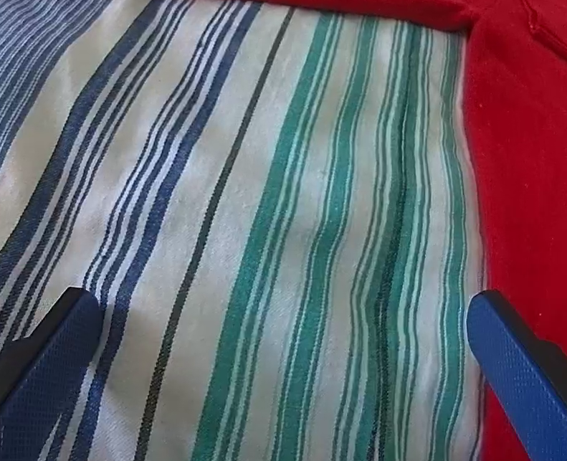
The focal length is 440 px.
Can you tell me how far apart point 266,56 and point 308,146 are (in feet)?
0.143

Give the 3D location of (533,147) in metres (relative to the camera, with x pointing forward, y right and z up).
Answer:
(0.180, 0.117, 0.035)

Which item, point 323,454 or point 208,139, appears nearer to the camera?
point 323,454

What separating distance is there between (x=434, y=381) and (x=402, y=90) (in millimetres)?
118

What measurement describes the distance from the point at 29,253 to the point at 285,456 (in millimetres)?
89

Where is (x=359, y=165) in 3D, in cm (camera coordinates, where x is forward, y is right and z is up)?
(15.3, 2.7, 2.3)

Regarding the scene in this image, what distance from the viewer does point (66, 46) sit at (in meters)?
0.140

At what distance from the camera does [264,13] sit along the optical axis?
17.4 centimetres

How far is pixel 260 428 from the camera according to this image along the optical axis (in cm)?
11.0

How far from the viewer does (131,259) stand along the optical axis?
11.9 centimetres

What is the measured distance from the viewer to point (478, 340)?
0.106 meters

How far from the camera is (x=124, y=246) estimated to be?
0.120 metres

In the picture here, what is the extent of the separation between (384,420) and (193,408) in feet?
0.177

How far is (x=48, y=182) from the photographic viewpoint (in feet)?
0.394

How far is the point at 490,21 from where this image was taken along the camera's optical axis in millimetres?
207

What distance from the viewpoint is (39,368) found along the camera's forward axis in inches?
3.01

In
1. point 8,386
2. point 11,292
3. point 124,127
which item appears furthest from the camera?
point 124,127

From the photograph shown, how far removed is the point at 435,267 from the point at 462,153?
56mm

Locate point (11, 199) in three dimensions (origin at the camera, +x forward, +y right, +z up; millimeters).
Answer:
(114, -81, 7)

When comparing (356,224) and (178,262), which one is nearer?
(178,262)

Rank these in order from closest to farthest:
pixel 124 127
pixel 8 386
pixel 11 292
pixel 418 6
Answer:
1. pixel 8 386
2. pixel 11 292
3. pixel 124 127
4. pixel 418 6

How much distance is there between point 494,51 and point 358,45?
0.267 ft

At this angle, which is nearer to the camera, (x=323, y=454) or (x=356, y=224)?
(x=323, y=454)
